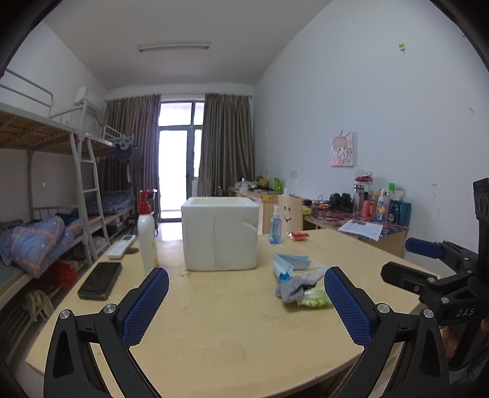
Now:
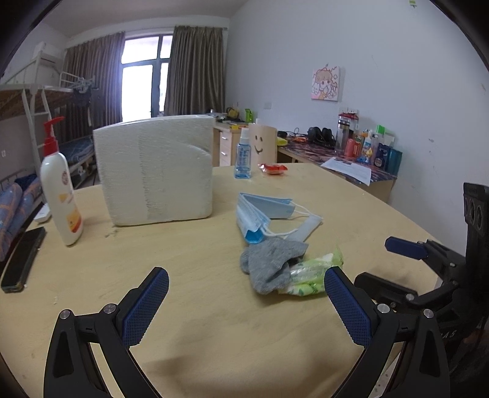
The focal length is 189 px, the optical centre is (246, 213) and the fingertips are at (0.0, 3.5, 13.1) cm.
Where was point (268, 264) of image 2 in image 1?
[291, 287]
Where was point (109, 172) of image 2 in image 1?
[190, 234]
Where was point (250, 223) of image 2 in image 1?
[281, 270]
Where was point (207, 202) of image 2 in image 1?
[253, 259]
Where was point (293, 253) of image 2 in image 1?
[305, 282]
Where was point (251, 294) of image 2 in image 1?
[282, 307]
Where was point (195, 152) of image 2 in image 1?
[248, 227]
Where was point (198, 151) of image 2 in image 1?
[250, 227]
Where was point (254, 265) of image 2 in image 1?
[283, 291]
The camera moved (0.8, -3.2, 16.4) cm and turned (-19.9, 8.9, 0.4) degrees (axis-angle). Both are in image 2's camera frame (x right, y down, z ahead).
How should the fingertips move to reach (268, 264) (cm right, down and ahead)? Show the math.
Match in image 1: (291, 287)
Lens distortion: too large to triangulate
Depth ≈ 17.0 cm
Right of the camera ≈ 2.1 cm
Down from the camera ≈ 4.7 cm
From the fingertips = (right, down, depth) - fingertips = (2.1, 4.7, 17.0) - (0.0, 3.5, 13.1) = (2.1, 1.2, 3.9) cm
Between the fingers? no
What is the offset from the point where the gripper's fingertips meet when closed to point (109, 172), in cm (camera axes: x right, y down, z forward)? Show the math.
Match in image 1: (190, 234)
Lens distortion: too large to triangulate
Depth ≈ 21.3 cm
Right of the camera ≈ -19.5 cm
Down from the camera ≈ -5.8 cm
From the fingertips = (right, down, depth) - fingertips = (-19.5, -5.8, 21.3) - (0.0, 3.5, 13.1) = (-19.5, -9.3, 8.2) cm
Between the fingers? no
